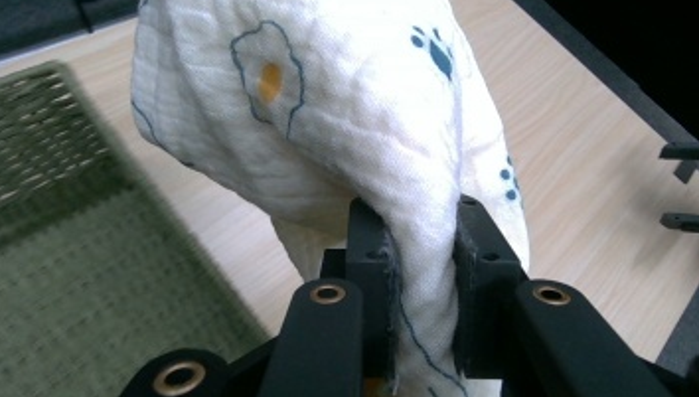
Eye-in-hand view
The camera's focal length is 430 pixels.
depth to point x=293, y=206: 116 mm
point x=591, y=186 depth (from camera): 483 mm
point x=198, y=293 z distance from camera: 342 mm
